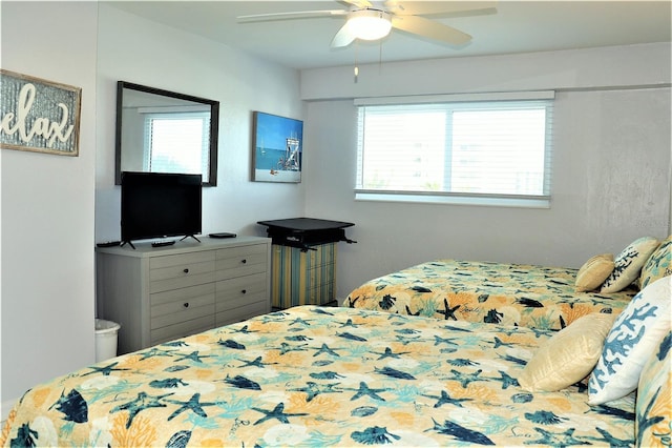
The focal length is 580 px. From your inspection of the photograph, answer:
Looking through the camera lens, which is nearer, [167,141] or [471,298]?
[471,298]

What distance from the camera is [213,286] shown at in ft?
13.8

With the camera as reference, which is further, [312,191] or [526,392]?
[312,191]

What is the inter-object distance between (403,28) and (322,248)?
2.76 m

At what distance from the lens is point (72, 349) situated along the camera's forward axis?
3277 millimetres

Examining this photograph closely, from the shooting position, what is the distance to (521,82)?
4996 mm

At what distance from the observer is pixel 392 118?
5762 mm

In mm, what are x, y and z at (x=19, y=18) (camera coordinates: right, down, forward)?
(-1573, -1020, 2873)

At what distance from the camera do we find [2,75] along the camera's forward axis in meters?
2.79

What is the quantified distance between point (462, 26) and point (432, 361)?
2872 millimetres

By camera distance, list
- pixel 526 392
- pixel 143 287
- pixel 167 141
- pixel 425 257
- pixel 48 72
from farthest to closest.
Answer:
pixel 425 257 → pixel 167 141 → pixel 143 287 → pixel 48 72 → pixel 526 392

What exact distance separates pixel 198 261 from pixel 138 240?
1.42ft

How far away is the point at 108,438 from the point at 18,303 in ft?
5.91

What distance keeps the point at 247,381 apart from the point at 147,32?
322cm

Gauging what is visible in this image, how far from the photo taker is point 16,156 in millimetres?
2891

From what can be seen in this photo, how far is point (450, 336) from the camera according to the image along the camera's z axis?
2.40 meters

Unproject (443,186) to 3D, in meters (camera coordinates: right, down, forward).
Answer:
(1.03, -0.36, 5.53)

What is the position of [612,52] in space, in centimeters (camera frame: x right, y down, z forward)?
(223, -138, 466)

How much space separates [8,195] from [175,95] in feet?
5.84

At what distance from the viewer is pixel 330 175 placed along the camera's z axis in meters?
6.06

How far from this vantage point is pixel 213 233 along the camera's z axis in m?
4.85

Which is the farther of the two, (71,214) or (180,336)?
(180,336)

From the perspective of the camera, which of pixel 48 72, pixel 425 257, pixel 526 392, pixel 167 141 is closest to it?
pixel 526 392
